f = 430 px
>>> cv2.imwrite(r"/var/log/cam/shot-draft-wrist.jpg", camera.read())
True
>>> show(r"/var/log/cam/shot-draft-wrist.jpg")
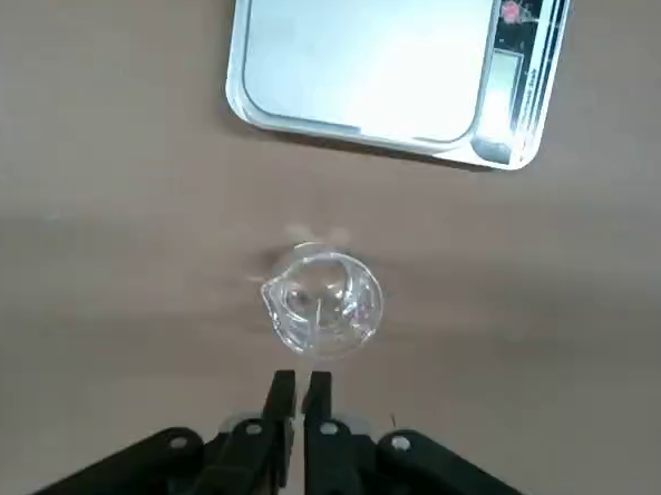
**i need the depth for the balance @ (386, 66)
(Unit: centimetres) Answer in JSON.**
{"result_cm": 24.9}

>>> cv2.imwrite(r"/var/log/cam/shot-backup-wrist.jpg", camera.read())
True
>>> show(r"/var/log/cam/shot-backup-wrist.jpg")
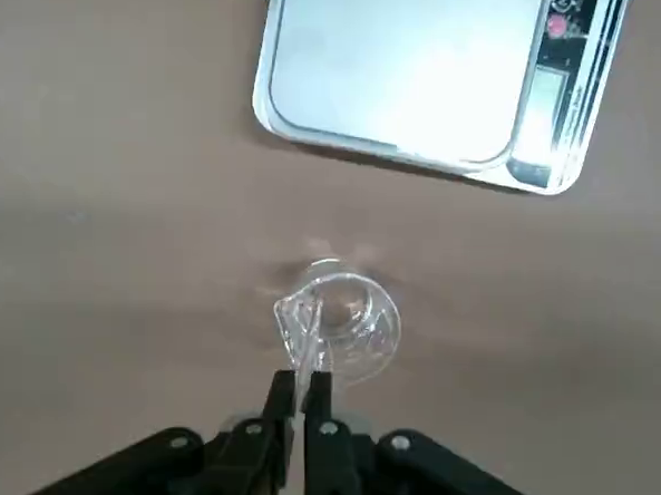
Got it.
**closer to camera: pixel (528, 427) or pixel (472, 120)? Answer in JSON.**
{"result": "pixel (472, 120)"}

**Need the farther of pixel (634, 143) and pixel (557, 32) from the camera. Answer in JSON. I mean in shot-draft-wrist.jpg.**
{"result": "pixel (634, 143)"}

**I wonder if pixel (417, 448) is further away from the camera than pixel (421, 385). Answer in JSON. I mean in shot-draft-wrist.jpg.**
{"result": false}

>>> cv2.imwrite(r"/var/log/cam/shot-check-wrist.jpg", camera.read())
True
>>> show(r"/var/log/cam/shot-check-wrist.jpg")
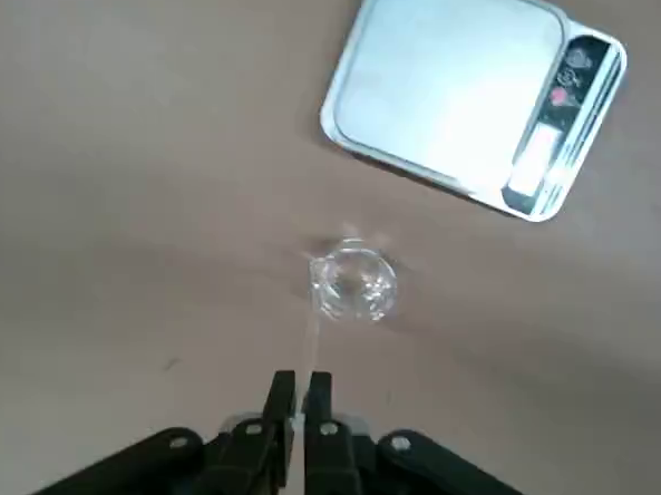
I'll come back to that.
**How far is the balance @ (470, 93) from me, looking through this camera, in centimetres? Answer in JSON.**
{"result_cm": 32.0}

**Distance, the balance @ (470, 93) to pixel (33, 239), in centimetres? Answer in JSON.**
{"result_cm": 39.0}

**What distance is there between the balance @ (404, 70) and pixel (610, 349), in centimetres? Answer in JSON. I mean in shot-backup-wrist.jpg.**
{"result_cm": 24.2}

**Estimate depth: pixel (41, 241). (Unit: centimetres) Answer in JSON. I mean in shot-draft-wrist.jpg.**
{"result_cm": 26.8}

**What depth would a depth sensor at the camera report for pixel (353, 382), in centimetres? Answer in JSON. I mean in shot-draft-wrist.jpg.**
{"result_cm": 31.2}

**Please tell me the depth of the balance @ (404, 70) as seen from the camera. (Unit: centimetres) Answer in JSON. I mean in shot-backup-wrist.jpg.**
{"result_cm": 23.6}

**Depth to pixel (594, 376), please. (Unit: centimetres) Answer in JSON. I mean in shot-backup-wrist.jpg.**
{"result_cm": 30.7}

